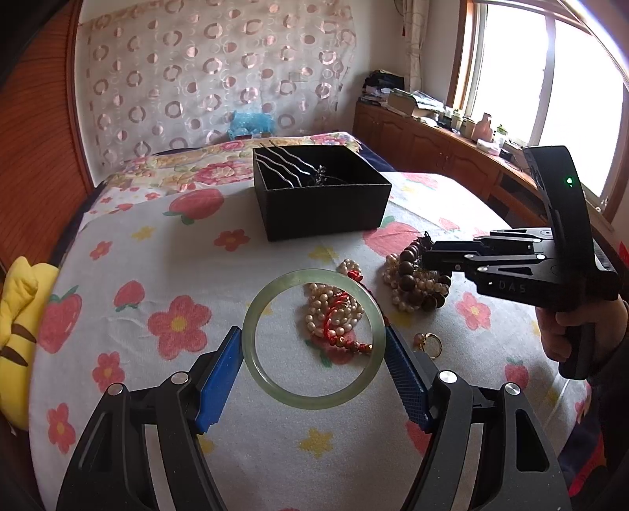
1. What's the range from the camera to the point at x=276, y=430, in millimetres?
119 millimetres
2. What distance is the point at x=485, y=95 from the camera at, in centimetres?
120 centimetres
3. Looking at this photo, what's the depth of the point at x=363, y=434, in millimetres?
120 millimetres
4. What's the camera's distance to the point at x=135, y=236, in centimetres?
23 centimetres
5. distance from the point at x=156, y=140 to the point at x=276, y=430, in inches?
86 inches
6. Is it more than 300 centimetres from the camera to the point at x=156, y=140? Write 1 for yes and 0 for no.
0
